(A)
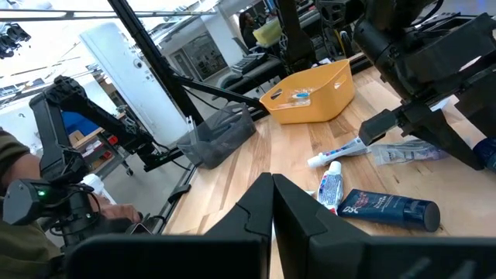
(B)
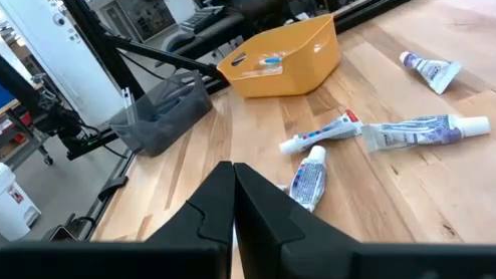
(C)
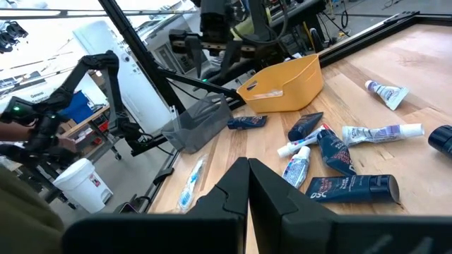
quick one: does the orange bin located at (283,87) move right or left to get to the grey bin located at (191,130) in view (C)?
left
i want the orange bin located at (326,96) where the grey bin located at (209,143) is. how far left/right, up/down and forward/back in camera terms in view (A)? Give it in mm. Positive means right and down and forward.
[-251, 96, 136]
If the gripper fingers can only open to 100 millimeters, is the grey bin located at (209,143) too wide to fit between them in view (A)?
Yes
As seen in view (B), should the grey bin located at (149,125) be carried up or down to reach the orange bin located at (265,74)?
up
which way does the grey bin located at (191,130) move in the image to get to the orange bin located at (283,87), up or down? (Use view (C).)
up
